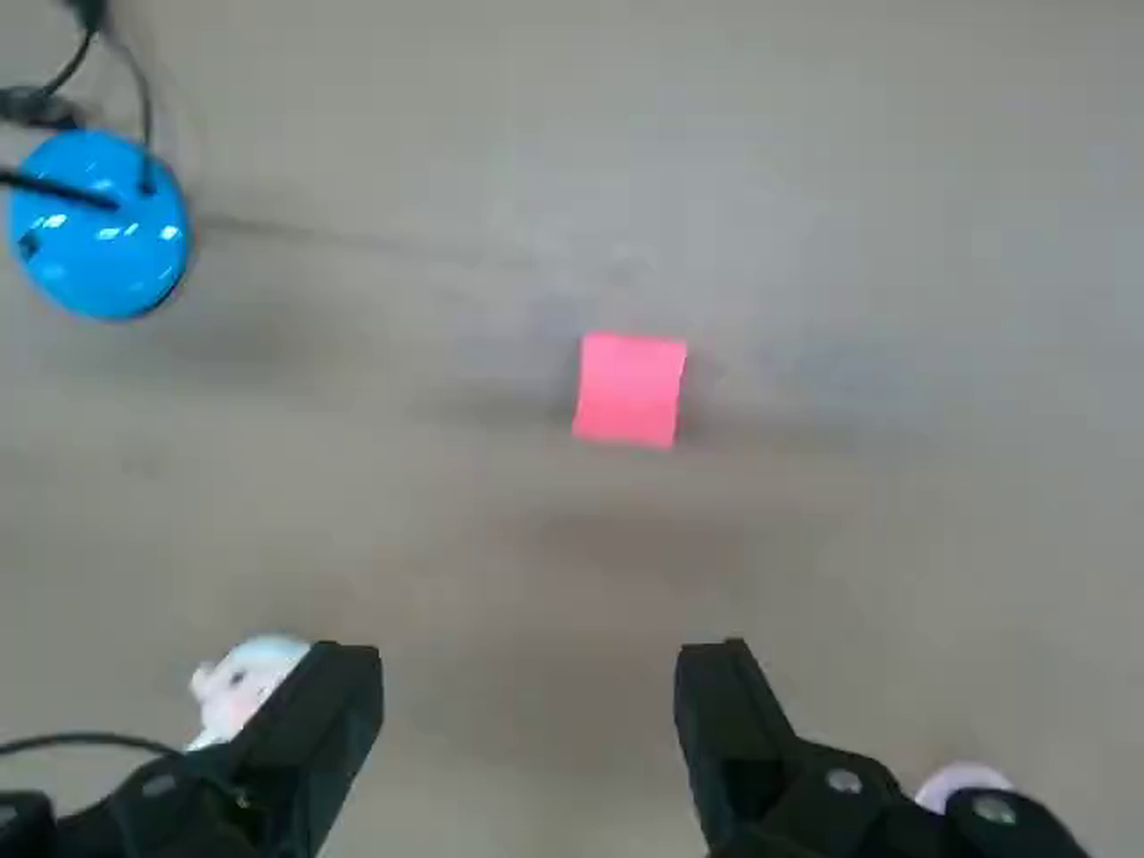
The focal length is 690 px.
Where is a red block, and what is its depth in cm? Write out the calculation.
Pixel: (630, 374)
Opposite edges: (580, 384), (678, 395)
Size in pixels = √((678 − 580)² + (395 − 384)²) = 99 px
Real size ≈ 5.8 cm
Distance from the camera = focal length × real size ÷ size in pixels = 690 × 5.8 ÷ 99 = 40.4 cm
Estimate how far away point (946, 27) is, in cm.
47.1
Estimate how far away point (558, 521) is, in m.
0.551
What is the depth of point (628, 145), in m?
0.499
